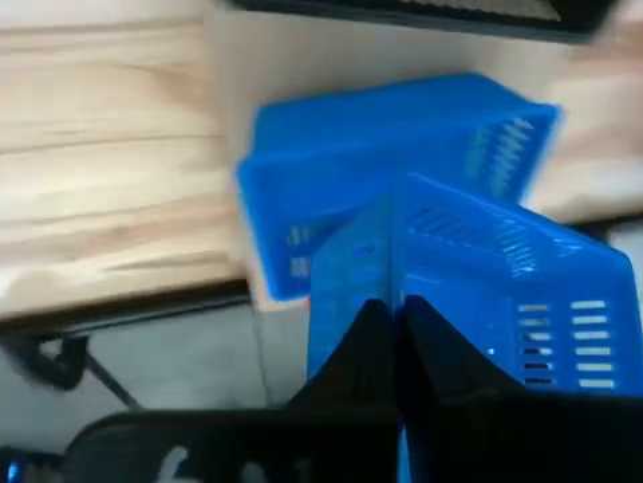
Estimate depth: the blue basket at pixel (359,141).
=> 19.3 centimetres
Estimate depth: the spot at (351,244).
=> 13.5 centimetres
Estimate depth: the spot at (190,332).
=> 43.9 centimetres
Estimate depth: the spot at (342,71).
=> 22.3 centimetres
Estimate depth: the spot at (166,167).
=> 30.3 centimetres
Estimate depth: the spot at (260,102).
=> 22.9 centimetres
